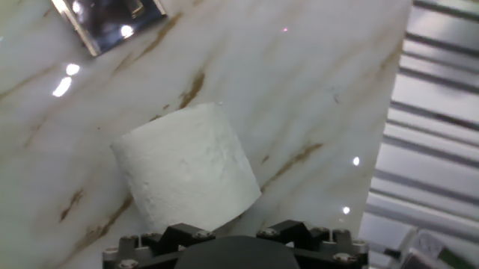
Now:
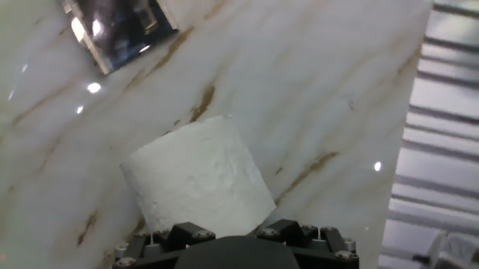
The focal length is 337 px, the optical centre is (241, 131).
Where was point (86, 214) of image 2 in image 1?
[71, 194]
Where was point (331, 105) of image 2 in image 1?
[317, 99]
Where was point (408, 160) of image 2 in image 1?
[385, 154]
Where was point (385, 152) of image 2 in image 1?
[365, 146]
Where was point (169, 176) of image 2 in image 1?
[161, 159]
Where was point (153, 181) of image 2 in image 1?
[144, 163]
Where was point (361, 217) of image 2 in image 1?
[340, 206]
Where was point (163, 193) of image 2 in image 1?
[154, 175]
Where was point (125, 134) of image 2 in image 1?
[113, 117]
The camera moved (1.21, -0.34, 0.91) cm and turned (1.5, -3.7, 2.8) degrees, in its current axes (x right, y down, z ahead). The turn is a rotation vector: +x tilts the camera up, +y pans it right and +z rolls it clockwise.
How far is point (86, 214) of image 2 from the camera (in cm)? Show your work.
Same point in image 1: (71, 194)
Lens distortion: small
With the camera's turn undone = (71, 194) rotated by (-1.5, 3.7, -2.8) degrees = (100, 209)
Shift in x = 100 - 86 = 14 px
Pixels from centre = 100 - 241 = -141 px
Depth = (focal length * move right - pixels from centre * move ahead) / shift = (337 * 1.21 - (-141) * 0.91) / 14 = (407.77 - (-128.31)) / 14 = 536.08 / 14 = 38.3 cm
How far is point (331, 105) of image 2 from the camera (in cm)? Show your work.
Same point in image 1: (317, 99)
Lens distortion: small
With the camera's turn undone = (317, 99) rotated by (-1.5, 3.7, -2.8) degrees = (339, 103)
Shift in x = 339 - 331 = 8 px, too small to triangulate
Estimated depth ≈ 37.0 cm
